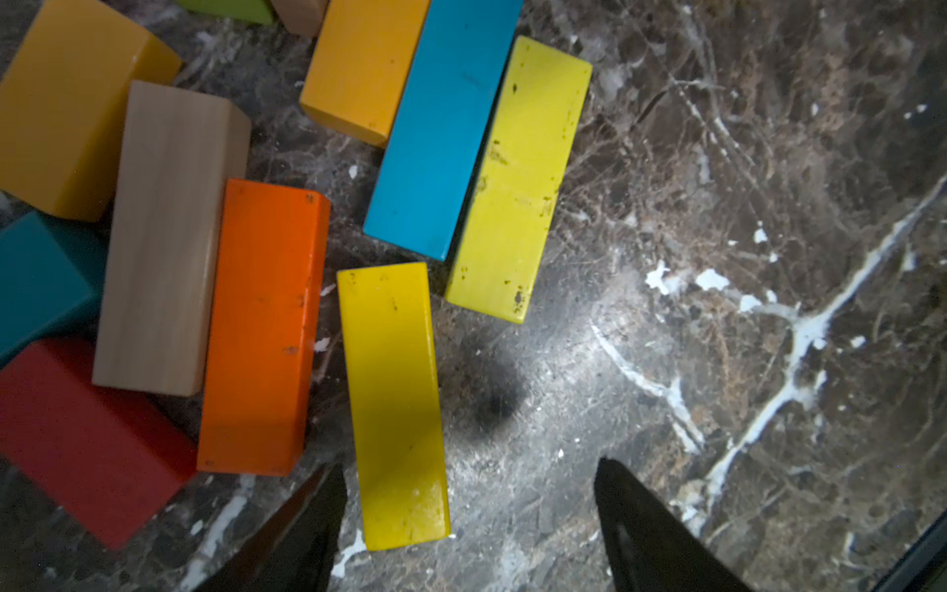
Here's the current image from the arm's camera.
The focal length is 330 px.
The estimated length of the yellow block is 92 mm.
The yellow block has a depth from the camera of 114 mm.
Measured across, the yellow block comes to 30 mm.
